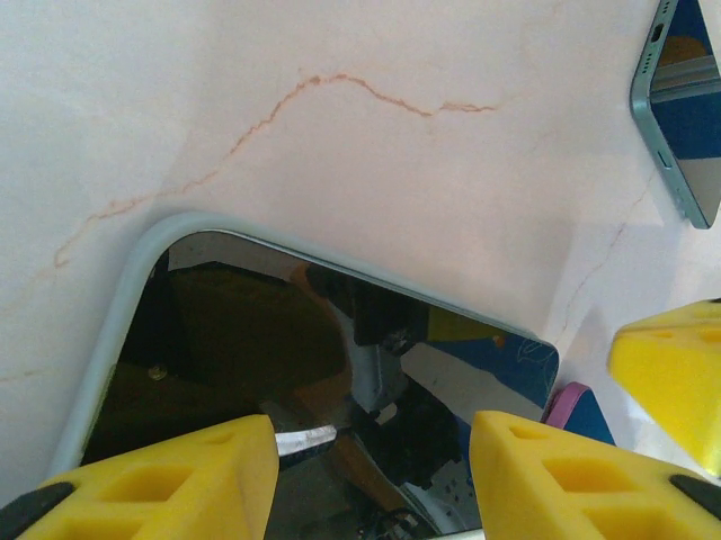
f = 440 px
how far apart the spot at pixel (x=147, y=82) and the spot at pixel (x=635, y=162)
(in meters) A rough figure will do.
0.23 m
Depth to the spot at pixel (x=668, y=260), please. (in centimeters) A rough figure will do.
28 cm
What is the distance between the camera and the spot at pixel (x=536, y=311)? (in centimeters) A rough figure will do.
18 cm
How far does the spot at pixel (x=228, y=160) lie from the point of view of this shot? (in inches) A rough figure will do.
4 in
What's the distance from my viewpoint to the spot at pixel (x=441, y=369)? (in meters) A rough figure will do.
0.13 m
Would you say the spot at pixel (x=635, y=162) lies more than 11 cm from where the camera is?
yep
